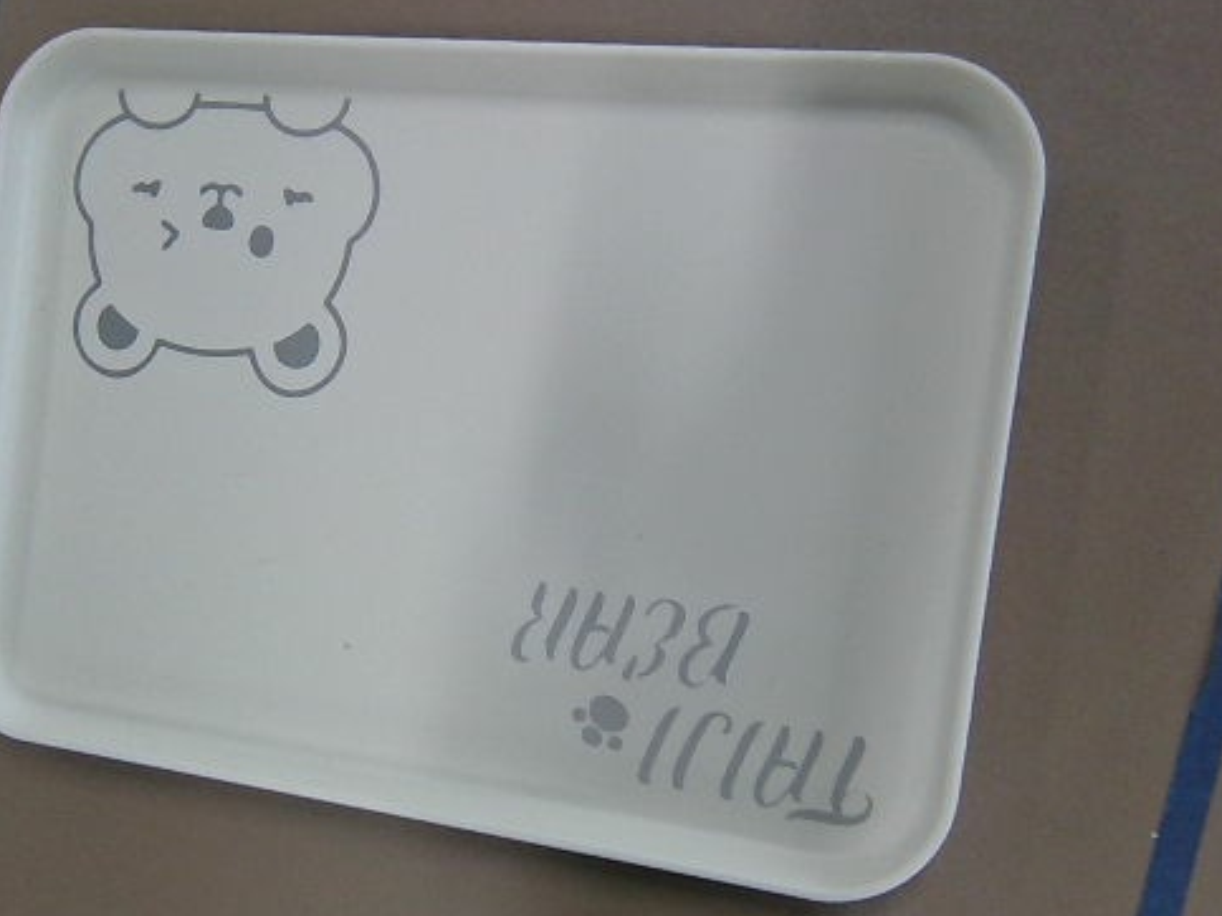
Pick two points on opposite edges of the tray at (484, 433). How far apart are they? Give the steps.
Actual span ≈ 22.4 cm
Opposite edges: (437, 820), (534, 44)
Span in pixels = sqrt((534 - 437)^2 + (820 - 44)^2) = 782 px
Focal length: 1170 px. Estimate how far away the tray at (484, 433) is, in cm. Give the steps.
Depth = focal length * actual span / span in pixels = 1170 * 22.4 / 782 = 33.5 cm
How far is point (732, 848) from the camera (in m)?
0.32
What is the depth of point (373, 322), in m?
0.35
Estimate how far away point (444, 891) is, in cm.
34.6
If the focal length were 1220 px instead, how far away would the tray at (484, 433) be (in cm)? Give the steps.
Depth = focal length * actual span / span in pixels = 1220 * 22.4 / 782 = 34.9 cm
